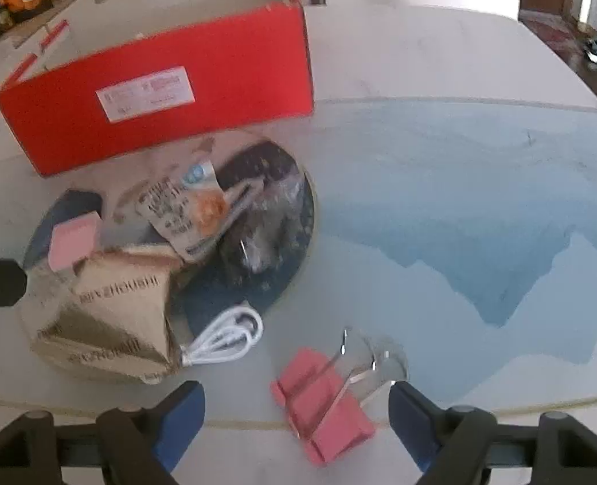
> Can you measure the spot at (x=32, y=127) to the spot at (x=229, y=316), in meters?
0.275
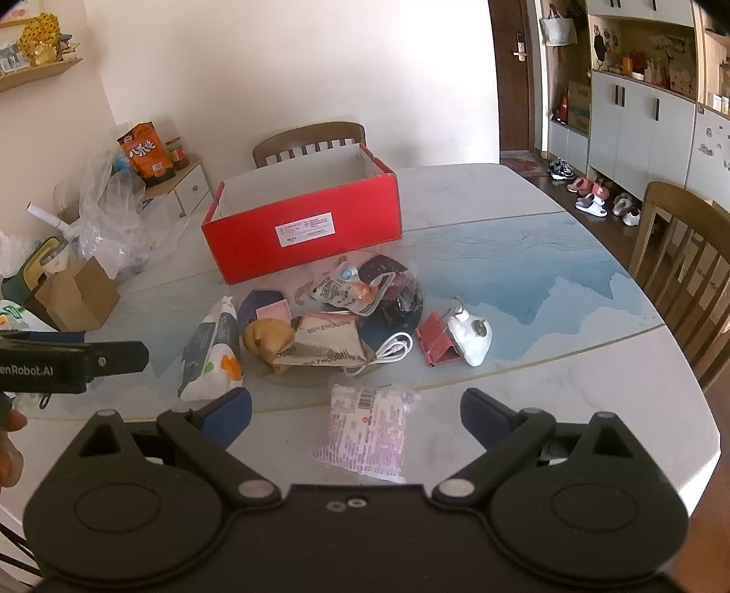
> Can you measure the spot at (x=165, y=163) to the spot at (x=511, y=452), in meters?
1.404
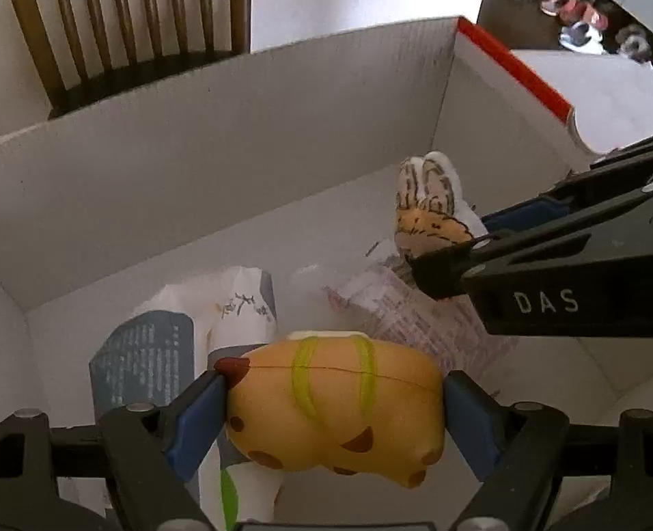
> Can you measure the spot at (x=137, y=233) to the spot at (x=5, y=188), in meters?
0.079
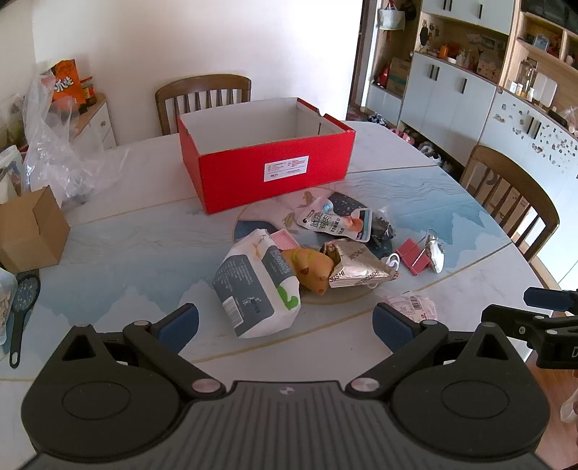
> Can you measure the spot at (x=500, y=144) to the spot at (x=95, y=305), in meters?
2.388
